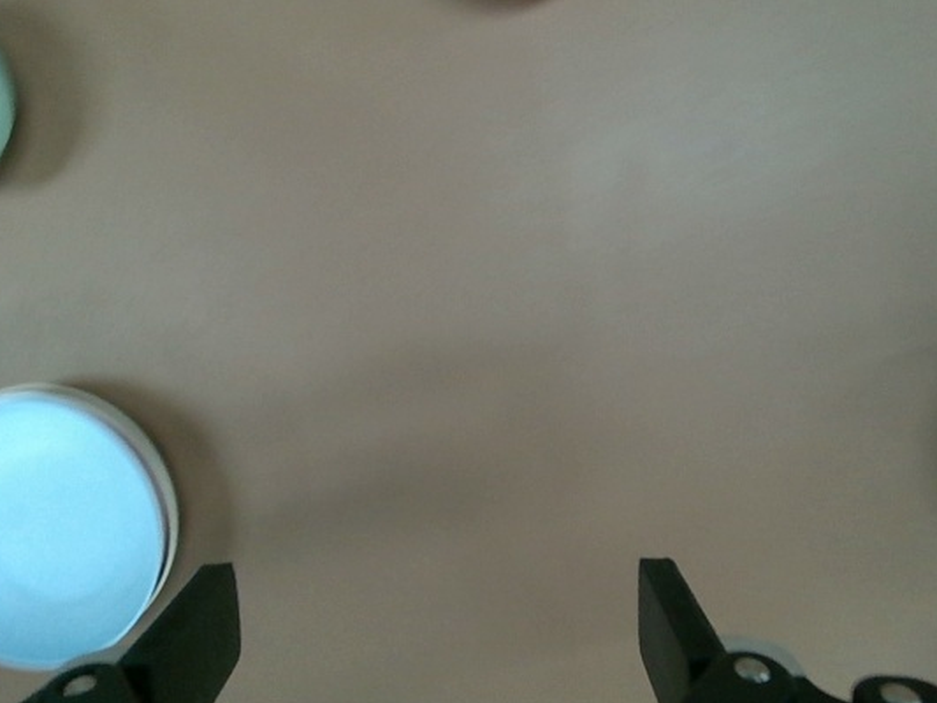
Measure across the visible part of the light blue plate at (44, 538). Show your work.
True size ≈ 19.9 cm
Edges: (45, 391), (45, 668)
Size in the image = 668 - 391 = 277 px
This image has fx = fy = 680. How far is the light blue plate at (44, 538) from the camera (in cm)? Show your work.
Distance = focal length × true size / size in the image = 680 × 19.9 / 277 = 48.9 cm
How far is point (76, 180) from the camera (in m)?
0.503
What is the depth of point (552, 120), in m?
0.475
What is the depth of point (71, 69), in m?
0.496
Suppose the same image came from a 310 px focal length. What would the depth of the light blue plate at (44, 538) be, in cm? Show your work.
Distance = focal length × true size / size in the image = 310 × 19.9 / 277 = 22.3 cm
